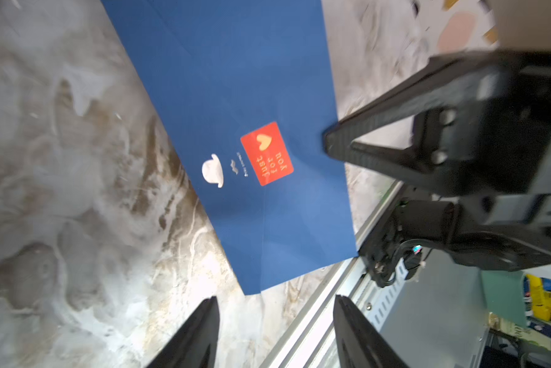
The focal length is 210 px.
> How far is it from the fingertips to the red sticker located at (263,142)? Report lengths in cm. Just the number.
8.9
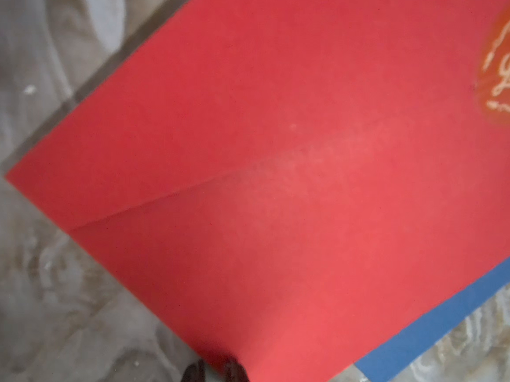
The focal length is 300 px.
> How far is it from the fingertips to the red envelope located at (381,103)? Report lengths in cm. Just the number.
8.9
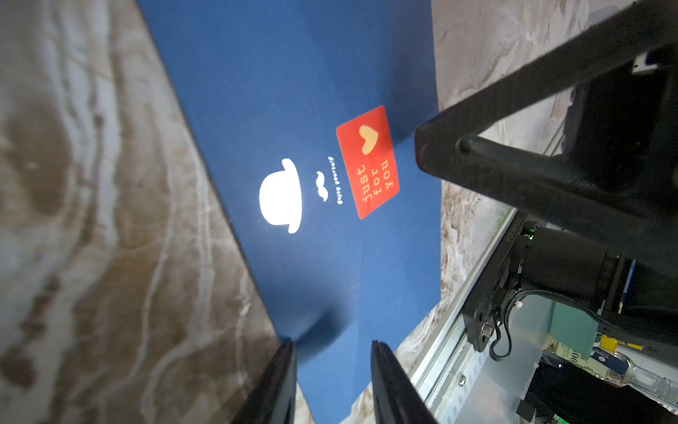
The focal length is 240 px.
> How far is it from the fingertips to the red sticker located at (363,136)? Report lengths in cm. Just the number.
8.3
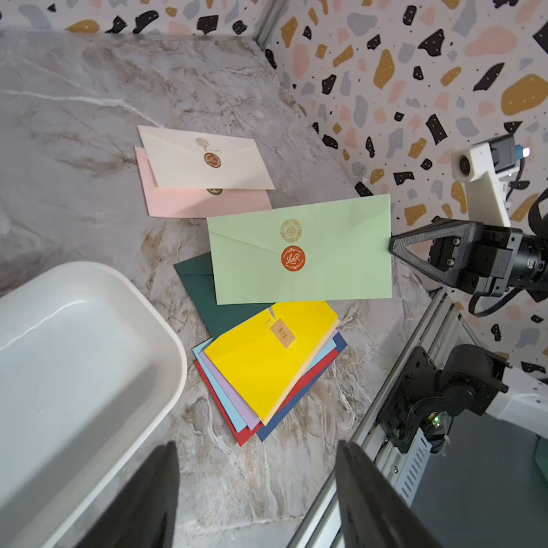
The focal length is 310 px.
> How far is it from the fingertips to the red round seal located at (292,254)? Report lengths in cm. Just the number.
25.9
